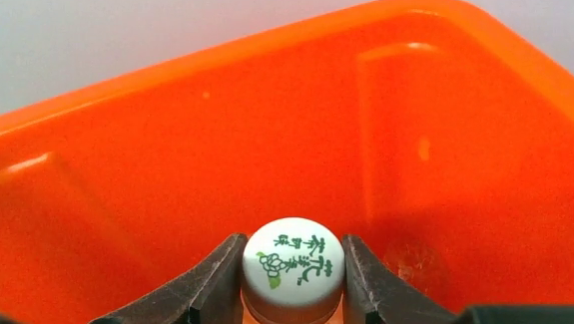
**What's the distance from my viewpoint to the point at (204,148), in centimeters?**
About 26.1 centimeters.

**camera distance: the point at (128,127) less than the point at (225,24)?**
Yes.

**Less than 15 centimeters between the lens and the point at (233,147)?**
No.

**closer one? the point at (424,235) / the point at (277,294)**
The point at (277,294).

**How far is the point at (480,298) from where the picture was taken, in centimeters?**
About 26.5 centimeters.

**Straight-line distance, the point at (204,148) to the point at (225,24), in centimeters?**
About 9.6 centimeters.

